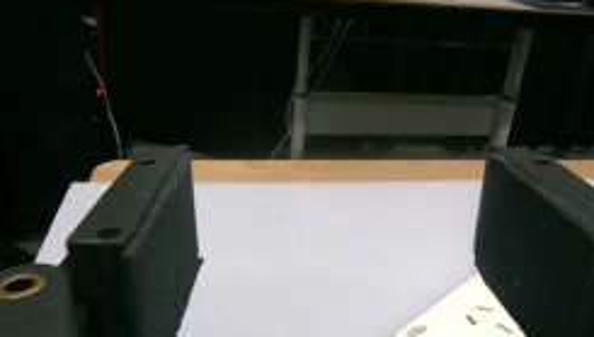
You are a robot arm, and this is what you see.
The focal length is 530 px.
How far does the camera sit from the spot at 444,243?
1.3 feet

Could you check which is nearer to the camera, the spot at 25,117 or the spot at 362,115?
the spot at 25,117

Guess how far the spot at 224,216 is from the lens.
1.3 feet

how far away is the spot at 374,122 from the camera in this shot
6.6 feet

